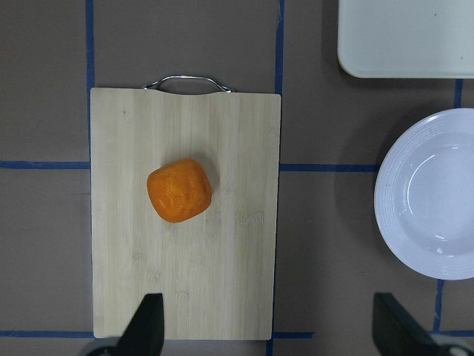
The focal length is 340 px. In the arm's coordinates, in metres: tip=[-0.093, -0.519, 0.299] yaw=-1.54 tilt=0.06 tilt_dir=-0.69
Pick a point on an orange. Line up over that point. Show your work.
Orange: pixel (180, 192)
Where the gripper would land: (241, 206)
Gap right in the image ≈ -0.070 m
Gap up in the image ≈ 0.029 m
Image right, in the arm's axes = (cos(yaw), sin(yaw)) = (cos(-1.54), sin(-1.54)) = (0.031, -1.000)
Image up, in the arm's axes = (-sin(yaw), cos(yaw)) = (1.000, 0.031)
Move = gap right × image right + gap up × image up = -0.070 × (0.031, -1.000) + 0.029 × (1.000, 0.031) = (0.027, 0.071) m
New position = tip + move = (-0.093, -0.519) + (0.027, 0.071) = (-0.066, -0.448) m
Length of the move = √(0.027² + 0.071²) = 0.076 m
Lined up before moving (within 0.02 m)? 0.076 ≥ 0.02, so no
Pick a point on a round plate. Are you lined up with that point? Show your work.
Round plate: pixel (424, 203)
Where the gripper would land: (241, 206)
Gap right in the image ≈ 0.247 m
Gap up in the image ≈ -0.004 m
Image right, in the arm's axes = (cos(yaw), sin(yaw)) = (cos(-1.54), sin(-1.54)) = (0.031, -1.000)
Image up, in the arm's axes = (-sin(yaw), cos(yaw)) = (1.000, 0.031)
Move = gap right × image right + gap up × image up = 0.247 × (0.031, -1.000) + (-0.004) × (1.000, 0.031) = (0.004, -0.247) m
New position = tip + move = (-0.093, -0.519) + (0.004, -0.247) = (-0.089, -0.766) m
Length of the move = √(0.004² + (-0.247)²) = 0.247 m
Lined up (within 0.02 m)? 0.247 ≥ 0.02, so no
